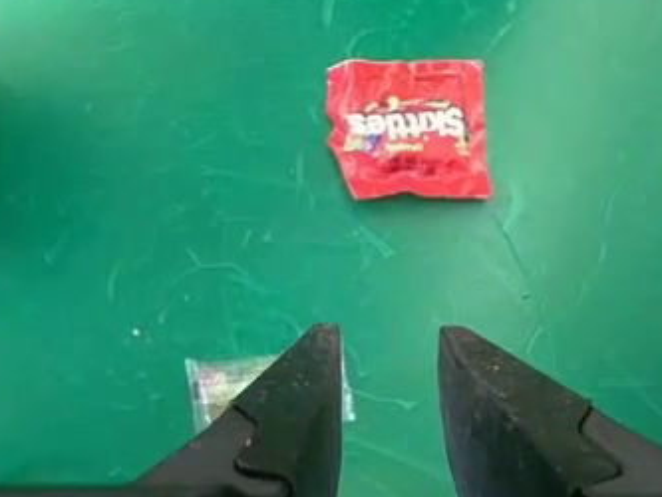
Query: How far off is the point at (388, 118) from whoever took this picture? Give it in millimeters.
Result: 314 mm
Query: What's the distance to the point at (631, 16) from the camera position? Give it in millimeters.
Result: 327 mm
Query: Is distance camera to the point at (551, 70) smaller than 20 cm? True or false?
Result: false
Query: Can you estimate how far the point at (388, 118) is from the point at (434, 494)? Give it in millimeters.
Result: 180 mm
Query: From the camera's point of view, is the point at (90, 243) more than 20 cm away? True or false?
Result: true
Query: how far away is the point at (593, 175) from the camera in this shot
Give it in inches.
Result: 12.5 in
